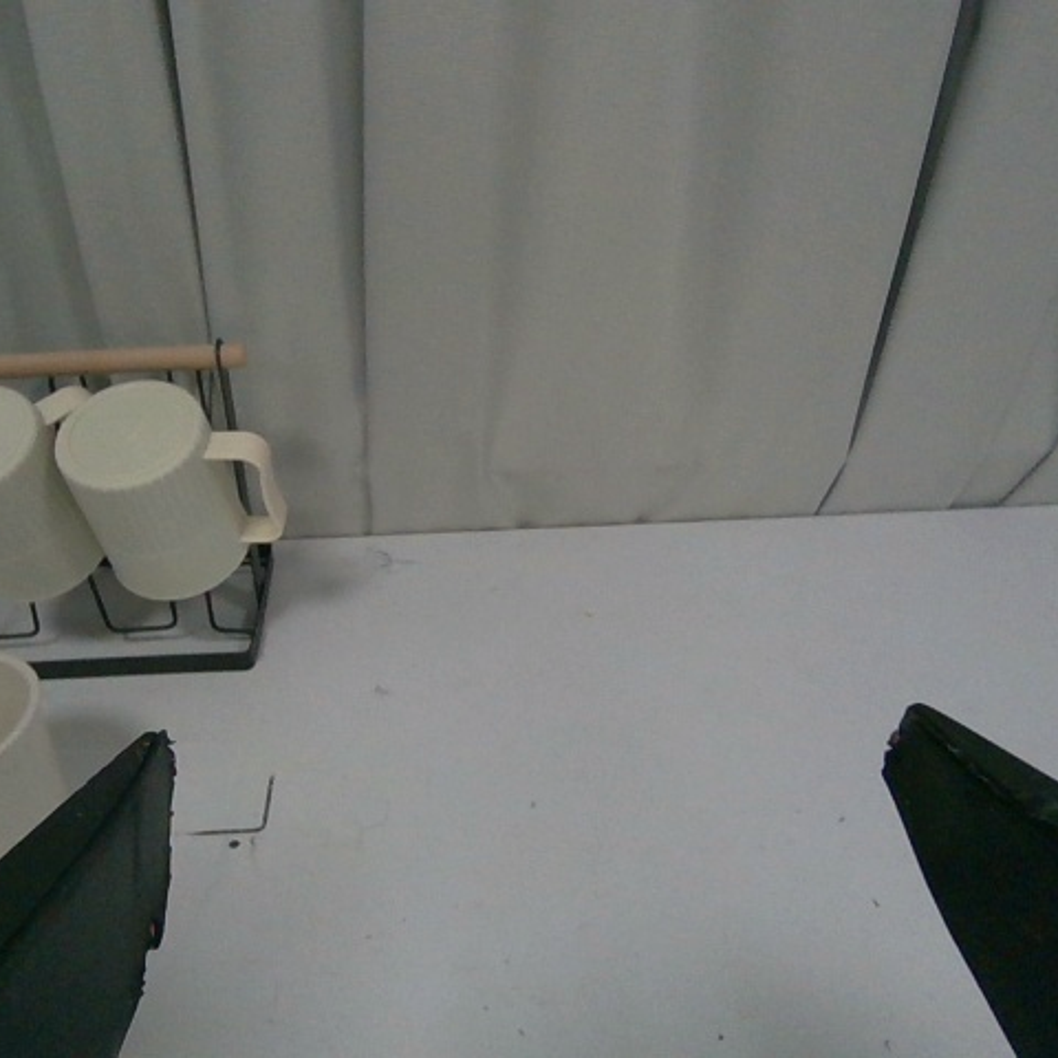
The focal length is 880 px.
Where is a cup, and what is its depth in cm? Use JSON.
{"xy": [142, 457], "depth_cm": 42.5}
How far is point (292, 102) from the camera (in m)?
0.47
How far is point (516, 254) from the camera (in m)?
0.53
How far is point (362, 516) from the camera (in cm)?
64.0
